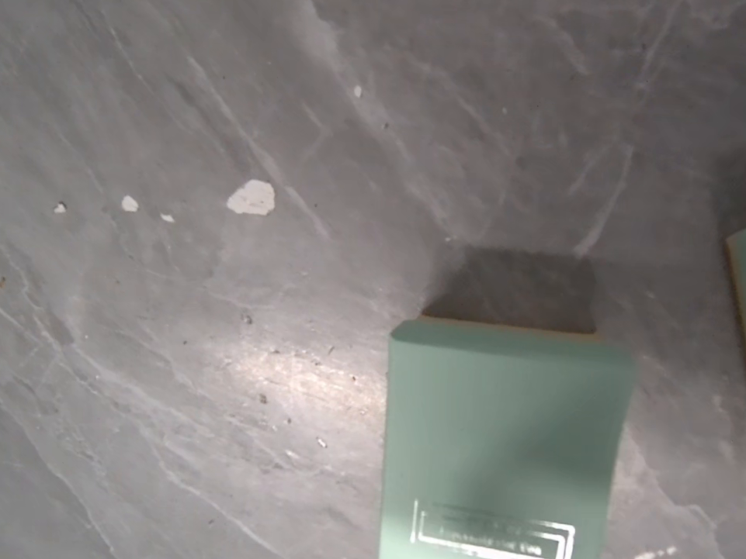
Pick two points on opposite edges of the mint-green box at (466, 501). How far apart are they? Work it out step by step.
True size ≈ 5.1 cm
Edges: (384, 487), (604, 527)
Apparent size = √((604 - 384)² + (527 - 487)²) = 224 px
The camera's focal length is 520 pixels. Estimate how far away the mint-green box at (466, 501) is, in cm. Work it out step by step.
Depth = focal length · true size / apparent size = 520 · 5.1 / 224 = 11.8 cm
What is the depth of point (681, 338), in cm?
13.5
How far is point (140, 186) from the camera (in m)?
0.14
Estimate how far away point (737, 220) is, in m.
0.12
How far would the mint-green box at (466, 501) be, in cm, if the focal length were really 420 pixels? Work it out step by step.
Depth = focal length · true size / apparent size = 420 · 5.1 / 224 = 9.6 cm
